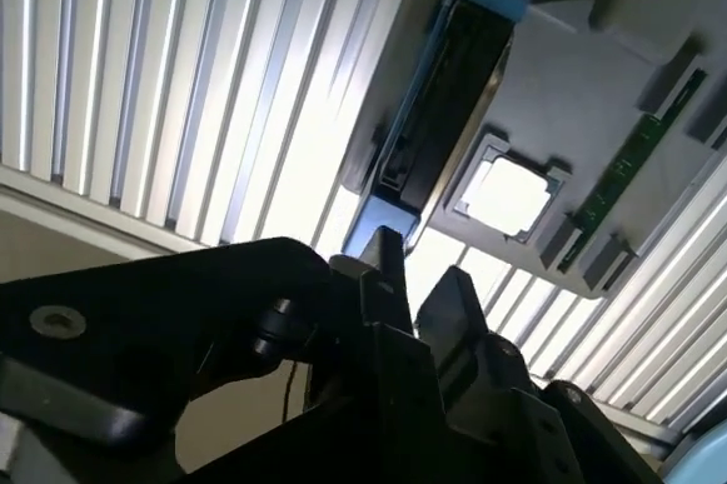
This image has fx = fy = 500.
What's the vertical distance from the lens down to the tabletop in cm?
about 32.0 cm
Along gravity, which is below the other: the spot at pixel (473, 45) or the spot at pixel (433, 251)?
the spot at pixel (433, 251)
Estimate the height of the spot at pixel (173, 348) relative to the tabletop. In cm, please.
about 26.3 cm
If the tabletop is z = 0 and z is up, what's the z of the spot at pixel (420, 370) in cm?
about 25.1 cm
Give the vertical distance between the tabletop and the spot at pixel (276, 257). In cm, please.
about 22.6 cm
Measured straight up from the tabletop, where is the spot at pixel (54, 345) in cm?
about 27.0 cm
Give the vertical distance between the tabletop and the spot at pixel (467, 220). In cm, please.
about 1.6 cm
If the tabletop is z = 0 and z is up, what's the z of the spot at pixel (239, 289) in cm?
about 24.2 cm
